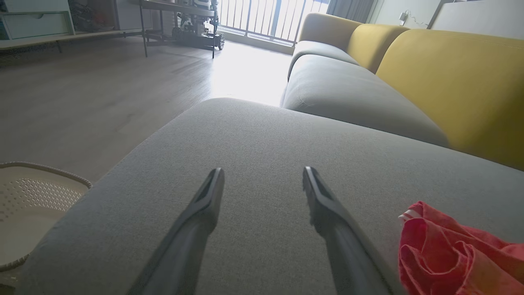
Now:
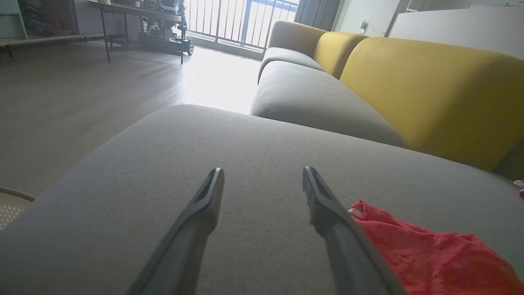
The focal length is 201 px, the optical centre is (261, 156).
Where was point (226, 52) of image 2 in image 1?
[256, 46]
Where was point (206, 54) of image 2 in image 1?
[236, 48]
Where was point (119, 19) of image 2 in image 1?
[155, 15]
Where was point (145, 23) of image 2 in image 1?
[179, 18]
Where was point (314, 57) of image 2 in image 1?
[348, 51]
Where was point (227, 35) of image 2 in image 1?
[257, 29]
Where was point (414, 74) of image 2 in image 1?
[463, 70]
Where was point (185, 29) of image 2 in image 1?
[217, 24]
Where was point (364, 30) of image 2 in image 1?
[404, 22]
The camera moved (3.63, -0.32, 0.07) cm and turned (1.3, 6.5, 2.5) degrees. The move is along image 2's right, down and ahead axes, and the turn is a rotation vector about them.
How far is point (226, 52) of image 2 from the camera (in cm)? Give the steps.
Same point in image 1: (256, 46)
Lens distortion: small
Corrected for the turn = (256, 46) rotated by (-1.3, -6.5, -2.5) degrees = (229, 52)
Disparity in x = 229 - 226 = 3 px, too small to triangulate
Depth by eye ≈ 349.5 cm
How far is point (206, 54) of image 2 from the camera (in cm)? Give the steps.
Same point in image 1: (236, 48)
Lens distortion: small
Corrected for the turn = (236, 48) rotated by (-1.3, -6.5, -2.5) degrees = (208, 53)
Disparity in x = 208 - 206 = 2 px, too small to triangulate
Depth by eye ≈ 298.0 cm
